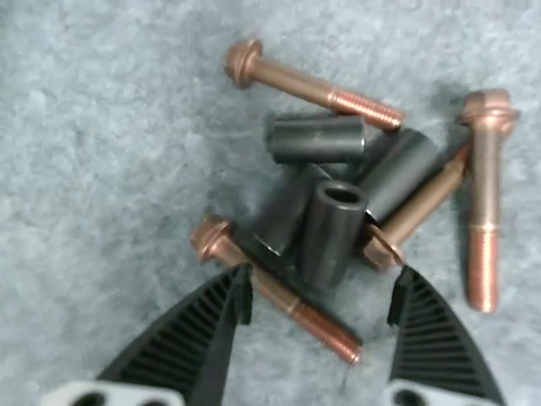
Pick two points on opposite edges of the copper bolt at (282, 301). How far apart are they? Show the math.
Physical size ≈ 7.3 cm
Edge pixels: (197, 225), (351, 363)
Size in the image = √((351 - 197)² + (363 - 225)²) = 207 px
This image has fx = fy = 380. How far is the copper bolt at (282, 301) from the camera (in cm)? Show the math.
Depth = focal length × physical size / size in the image = 380 × 7.3 / 207 = 13.4 cm
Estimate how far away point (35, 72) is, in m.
0.180
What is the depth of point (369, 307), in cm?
13.7
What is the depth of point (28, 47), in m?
0.184
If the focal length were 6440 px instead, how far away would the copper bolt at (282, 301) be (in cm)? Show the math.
Depth = focal length × physical size / size in the image = 6440 × 7.3 / 207 = 227.1 cm
